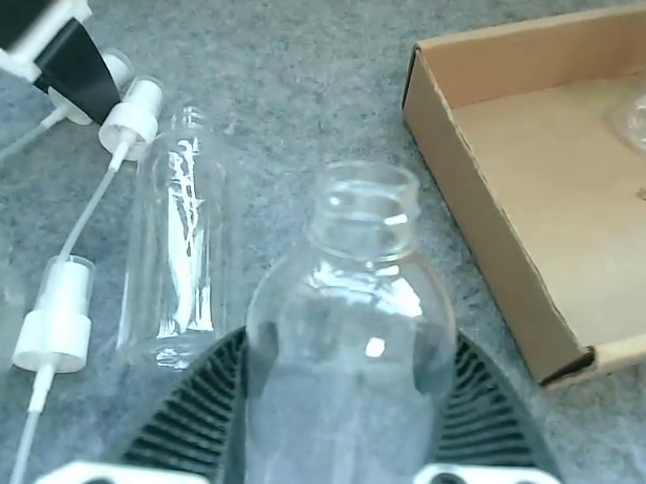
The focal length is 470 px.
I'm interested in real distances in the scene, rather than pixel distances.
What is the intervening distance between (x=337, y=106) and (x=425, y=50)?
58 millimetres

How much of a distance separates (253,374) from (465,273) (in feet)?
0.380

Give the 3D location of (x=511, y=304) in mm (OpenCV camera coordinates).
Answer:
(71, 24, 178)

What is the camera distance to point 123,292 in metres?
0.195

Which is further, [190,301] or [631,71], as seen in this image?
[631,71]

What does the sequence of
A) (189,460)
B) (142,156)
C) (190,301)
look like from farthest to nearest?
(142,156), (190,301), (189,460)

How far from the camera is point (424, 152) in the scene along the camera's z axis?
0.226 m

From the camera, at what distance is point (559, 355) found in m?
0.154

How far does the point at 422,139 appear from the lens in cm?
22.4

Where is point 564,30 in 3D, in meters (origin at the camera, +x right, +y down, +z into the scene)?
(0.115, -0.101, 0.224)

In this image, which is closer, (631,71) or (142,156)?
(142,156)

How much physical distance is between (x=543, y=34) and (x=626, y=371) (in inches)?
6.08

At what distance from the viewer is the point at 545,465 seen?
0.078 m

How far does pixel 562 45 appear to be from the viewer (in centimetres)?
23.1

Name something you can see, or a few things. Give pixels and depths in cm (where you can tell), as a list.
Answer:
- cardboard box (479, 189): 18.0 cm
- clear bottle (353, 292)

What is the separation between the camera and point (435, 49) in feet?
0.690

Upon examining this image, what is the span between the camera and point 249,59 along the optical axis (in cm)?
27.0

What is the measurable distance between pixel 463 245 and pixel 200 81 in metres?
0.165
